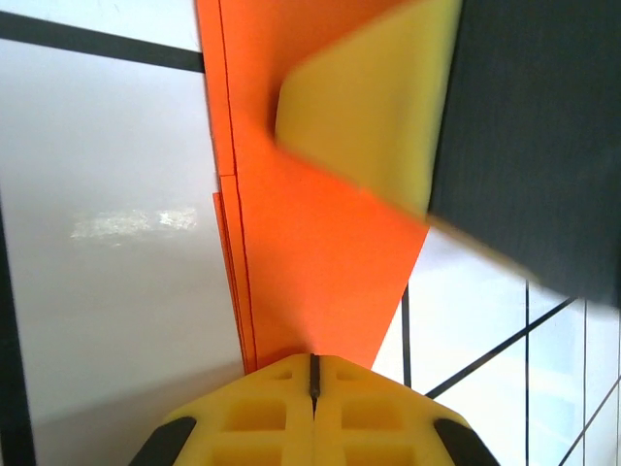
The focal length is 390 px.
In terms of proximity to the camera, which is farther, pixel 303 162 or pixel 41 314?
pixel 303 162

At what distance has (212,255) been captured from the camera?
0.080 m

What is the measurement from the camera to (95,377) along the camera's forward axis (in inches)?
2.61

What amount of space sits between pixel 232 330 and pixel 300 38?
2.74 inches

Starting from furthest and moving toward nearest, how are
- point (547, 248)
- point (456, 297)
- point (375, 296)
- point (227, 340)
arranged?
point (456, 297)
point (375, 296)
point (227, 340)
point (547, 248)

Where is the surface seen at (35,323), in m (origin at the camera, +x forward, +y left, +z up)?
(0.060, 0.044, -0.014)

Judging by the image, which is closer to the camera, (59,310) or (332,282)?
(59,310)

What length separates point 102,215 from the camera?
0.066m

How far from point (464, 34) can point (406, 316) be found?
8.8cm

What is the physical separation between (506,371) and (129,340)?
0.170 meters

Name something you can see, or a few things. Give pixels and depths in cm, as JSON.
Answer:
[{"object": "paper", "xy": [320, 252], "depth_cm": 9.9}]

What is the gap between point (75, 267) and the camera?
0.209 ft

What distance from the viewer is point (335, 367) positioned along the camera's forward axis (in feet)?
0.274

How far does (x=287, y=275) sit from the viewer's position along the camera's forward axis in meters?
0.092

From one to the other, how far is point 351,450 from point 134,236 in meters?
0.052

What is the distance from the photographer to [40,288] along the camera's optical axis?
6.1 centimetres

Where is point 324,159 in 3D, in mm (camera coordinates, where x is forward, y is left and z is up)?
(74, -3, 15)

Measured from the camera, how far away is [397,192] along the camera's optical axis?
6.2cm
